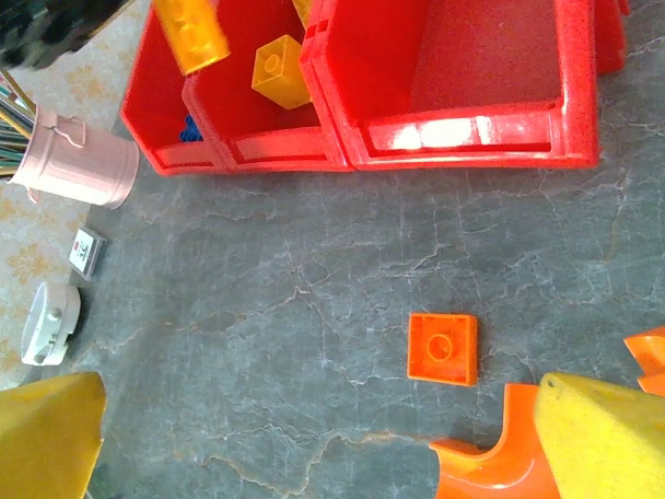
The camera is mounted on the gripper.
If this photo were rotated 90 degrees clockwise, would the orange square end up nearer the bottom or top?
Bottom
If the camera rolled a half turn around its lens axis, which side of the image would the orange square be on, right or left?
Left
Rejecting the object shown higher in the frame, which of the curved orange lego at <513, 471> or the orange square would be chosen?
The curved orange lego
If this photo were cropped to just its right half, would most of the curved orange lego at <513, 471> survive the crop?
Yes
